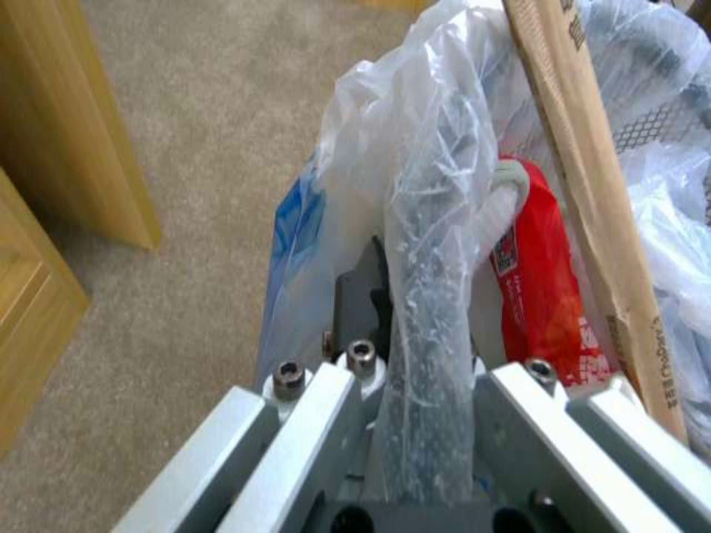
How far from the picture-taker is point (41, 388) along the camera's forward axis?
16.34 inches

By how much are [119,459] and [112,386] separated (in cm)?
6.8

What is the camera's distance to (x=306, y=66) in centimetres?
75.8

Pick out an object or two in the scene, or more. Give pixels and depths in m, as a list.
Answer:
- red wrapper [544, 296]: 0.159 m
- stick [586, 186]: 0.101 m

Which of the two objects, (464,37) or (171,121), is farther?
(171,121)

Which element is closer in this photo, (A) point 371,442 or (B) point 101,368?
(A) point 371,442

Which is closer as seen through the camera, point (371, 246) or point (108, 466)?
point (371, 246)

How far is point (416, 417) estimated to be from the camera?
88 millimetres

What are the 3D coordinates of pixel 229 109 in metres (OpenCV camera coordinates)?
(-0.232, -0.221, 0.673)

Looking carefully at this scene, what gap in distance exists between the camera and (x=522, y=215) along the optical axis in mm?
161

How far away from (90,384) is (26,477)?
0.085 meters

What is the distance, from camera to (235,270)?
1.715 feet

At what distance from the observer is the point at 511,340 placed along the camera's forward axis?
0.171 m

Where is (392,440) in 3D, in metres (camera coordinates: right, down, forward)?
(0.009, 0.033, 0.091)

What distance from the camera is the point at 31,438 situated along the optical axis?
0.393 meters

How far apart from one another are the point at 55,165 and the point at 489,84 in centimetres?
52.5

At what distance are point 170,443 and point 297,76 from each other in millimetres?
559

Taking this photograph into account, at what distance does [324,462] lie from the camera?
0.076 m
